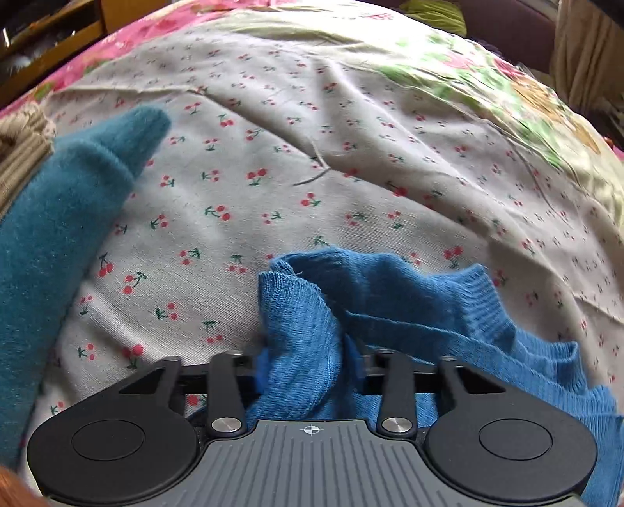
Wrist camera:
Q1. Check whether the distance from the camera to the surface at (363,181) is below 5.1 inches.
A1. No

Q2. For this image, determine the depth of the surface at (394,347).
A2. The surface at (394,347) sits about 14.3 centimetres away.

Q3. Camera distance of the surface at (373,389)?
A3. Its depth is about 8.7 centimetres.

